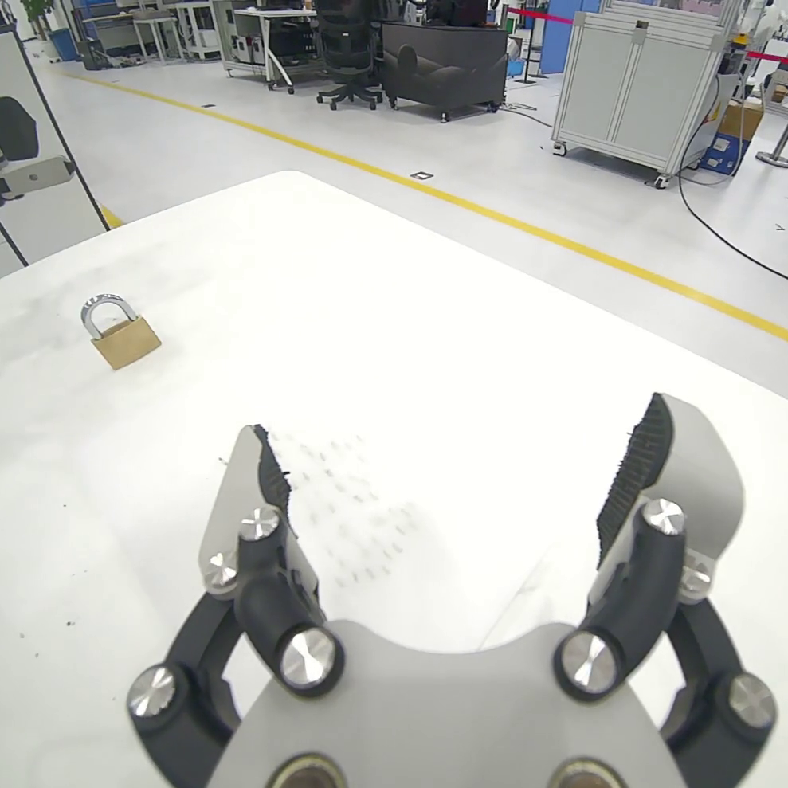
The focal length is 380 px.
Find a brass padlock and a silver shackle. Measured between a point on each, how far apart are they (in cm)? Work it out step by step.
Brass padlock: at (131, 340), depth: about 33.1 cm
Silver shackle: at (95, 302), depth: about 29.8 cm
Gap across the image: about 2.8 cm
Depth gap = 33.1 - 29.8 = 3.3 cm
Total distance = sqrt(gap across the image^2 + depth gap^2) = sqrt(2.8^2 + 3.3^2) = 4.3 cm
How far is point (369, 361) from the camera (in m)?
0.341
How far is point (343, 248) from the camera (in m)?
0.474
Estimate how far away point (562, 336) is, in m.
0.367
